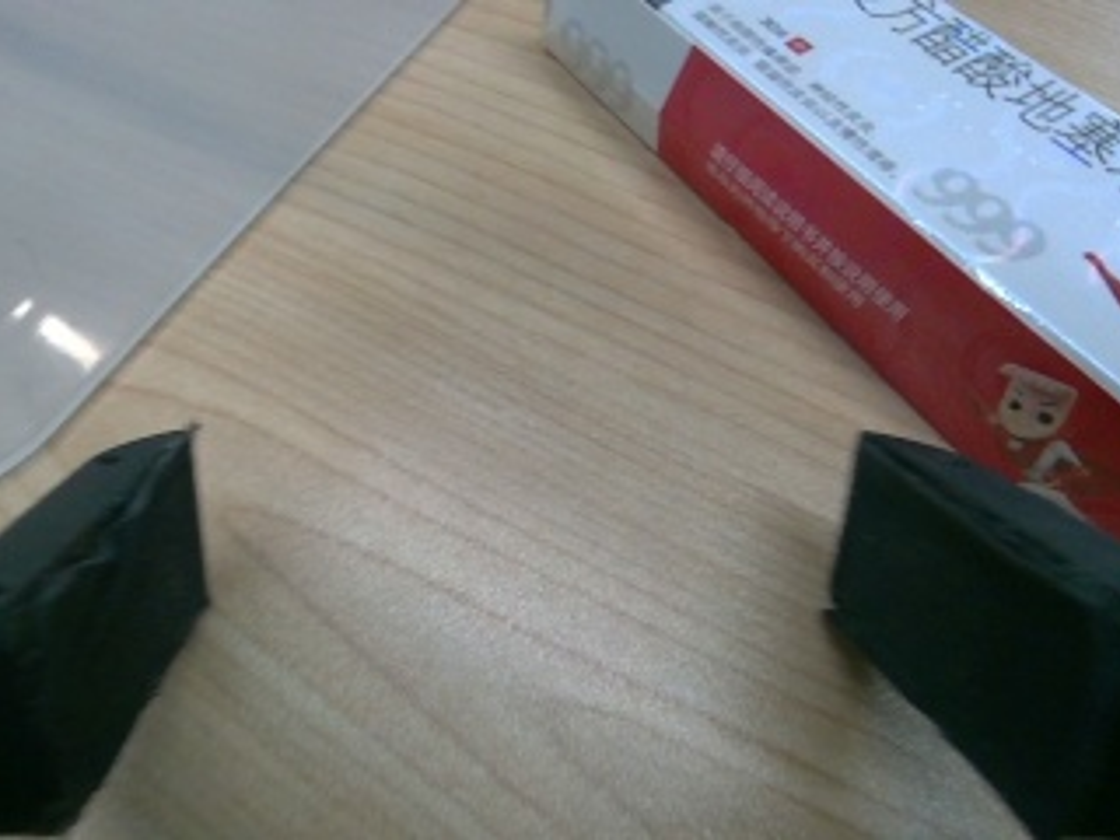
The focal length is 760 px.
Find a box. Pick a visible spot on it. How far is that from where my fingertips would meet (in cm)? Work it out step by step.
Where the fingertips would meet: pixel (513, 478), depth ≈ 11.2 cm
Box: pixel (964, 204), depth ≈ 10.1 cm
Forward = object depth - fingertip depth = 10.1 - 11.2 = -1.1 cm
Right of the fingertips ≈ 6.0 cm
Down from the fingertips ≈ -3.8 cm
Straight-line distance = sqrt(forward^2 + right^2 + down^2) = sqrt((-1.1)^2 + 6.0^2 + (-3.8)^2) = 7.2 cm
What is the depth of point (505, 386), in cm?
11.6
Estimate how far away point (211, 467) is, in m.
0.110
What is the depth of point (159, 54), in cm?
15.2
